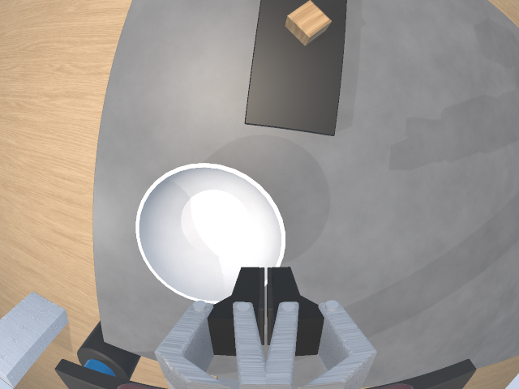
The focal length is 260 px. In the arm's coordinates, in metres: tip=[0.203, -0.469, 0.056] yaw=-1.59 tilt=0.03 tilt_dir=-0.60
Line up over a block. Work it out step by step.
Block: at (307, 23)
Going straight down, the gripper lands at: (263, 216)
Error right in the picture ≈ 0.031 m
Error up in the picture ≈ 0.147 m
Picture right, in the arm's axes = (cos(yaw), sin(yaw)) = (cos(-1.59), sin(-1.59)) = (-0.019, -1.000)
Picture up, in the arm's axes = (-sin(yaw), cos(yaw)) = (1.000, -0.019)
Move = error right × picture right + error up × picture up = 0.031 × (-0.019, -1.000) + 0.147 × (1.000, -0.019) = (0.146, -0.034) m
Goal = tip + move = (0.203, -0.469) + (0.146, -0.034) = (0.349, -0.503) m
Distance to move = √(0.146² + (-0.034)²) = 0.150 m
Lined up already (within 0.02 m)? 0.150 ≥ 0.02, so no
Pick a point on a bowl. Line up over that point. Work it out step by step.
Bowl: at (208, 230)
Going straight down, the gripper lands at: (263, 216)
Error right in the picture ≈ -0.051 m
Error up in the picture ≈ -0.017 m
Picture right, in the arm's axes = (cos(yaw), sin(yaw)) = (cos(-1.59), sin(-1.59)) = (-0.019, -1.000)
Picture up, in the arm's axes = (-sin(yaw), cos(yaw)) = (1.000, -0.019)
Move = error right × picture right + error up × picture up = -0.051 × (-0.019, -1.000) + (-0.017) × (1.000, -0.019) = (-0.016, 0.051) m
Goal = tip + move = (0.203, -0.469) + (-0.016, 0.051) = (0.187, -0.418) m
Distance to move = √((-0.016)² + 0.051²) = 0.053 m
Lined up already (within 0.02 m)? 0.053 ≥ 0.02, so no
